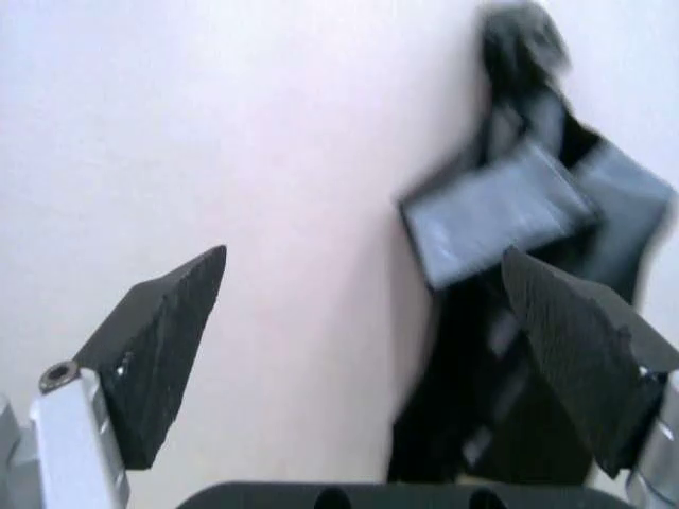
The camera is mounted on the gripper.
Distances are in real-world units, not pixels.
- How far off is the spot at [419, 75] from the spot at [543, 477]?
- about 38.5 cm
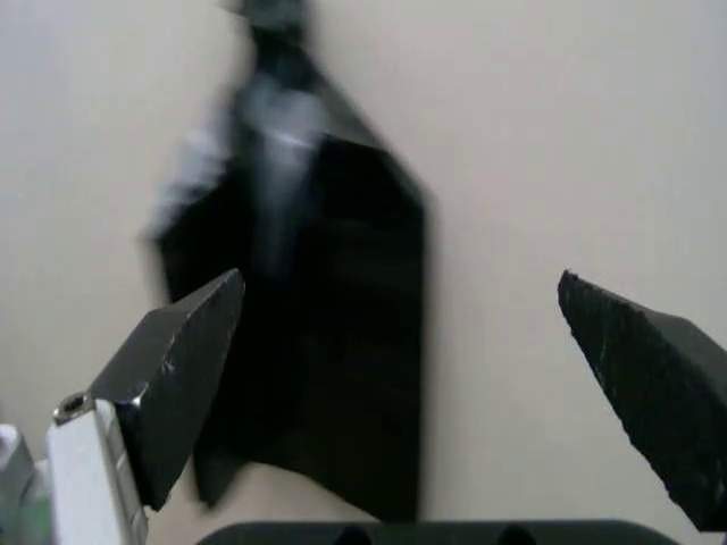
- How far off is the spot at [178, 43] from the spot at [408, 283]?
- about 32.5 cm
